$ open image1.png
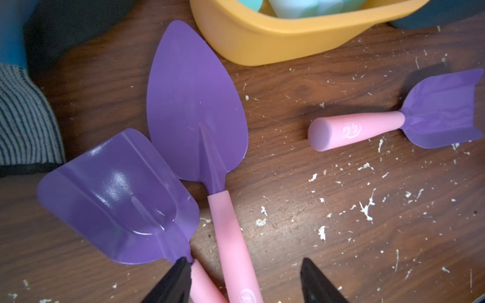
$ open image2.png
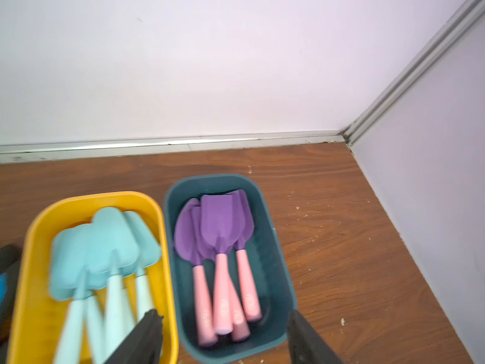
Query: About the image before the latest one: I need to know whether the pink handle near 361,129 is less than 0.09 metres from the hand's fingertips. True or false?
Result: false
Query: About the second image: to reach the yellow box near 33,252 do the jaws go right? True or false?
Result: false
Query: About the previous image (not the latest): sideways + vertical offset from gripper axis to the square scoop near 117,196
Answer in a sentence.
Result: To point right at the square scoop near 117,196, I need to shift 0.083 metres left and 0.019 metres up.
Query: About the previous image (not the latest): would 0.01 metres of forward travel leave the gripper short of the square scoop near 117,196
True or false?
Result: true
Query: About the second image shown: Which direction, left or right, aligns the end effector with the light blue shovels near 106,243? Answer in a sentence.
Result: To reach the light blue shovels near 106,243, the hand has to go left.
